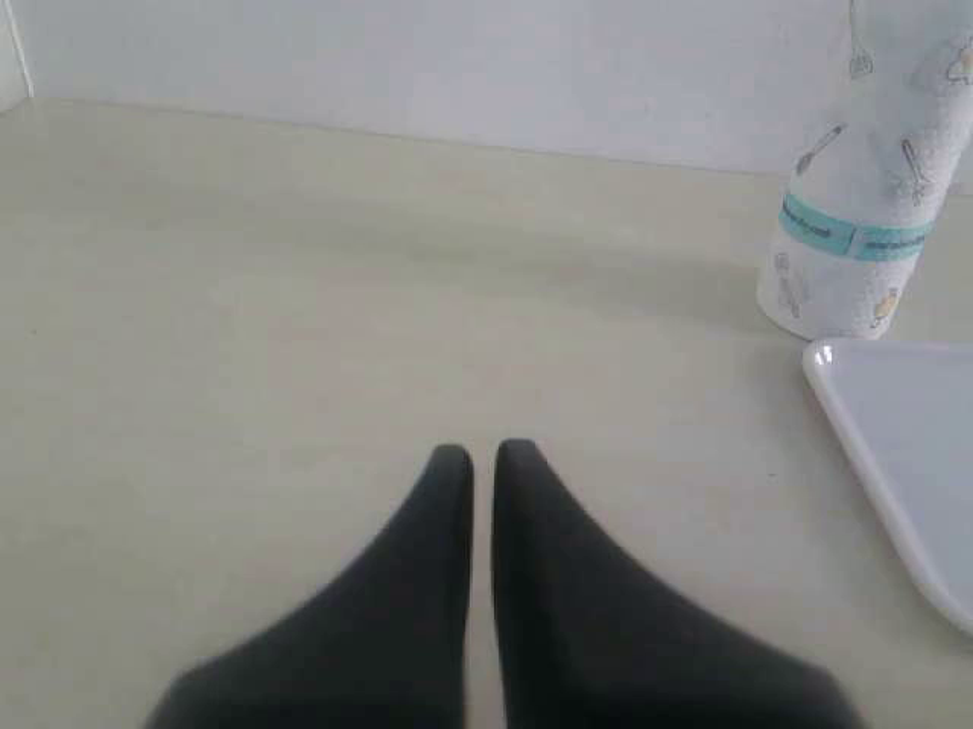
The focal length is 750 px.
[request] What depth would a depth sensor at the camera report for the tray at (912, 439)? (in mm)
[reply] 365mm
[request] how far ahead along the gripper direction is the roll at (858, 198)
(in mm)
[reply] 298mm
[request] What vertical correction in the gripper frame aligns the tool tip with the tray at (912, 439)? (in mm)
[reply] down by 106mm
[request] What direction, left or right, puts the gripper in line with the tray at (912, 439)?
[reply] right
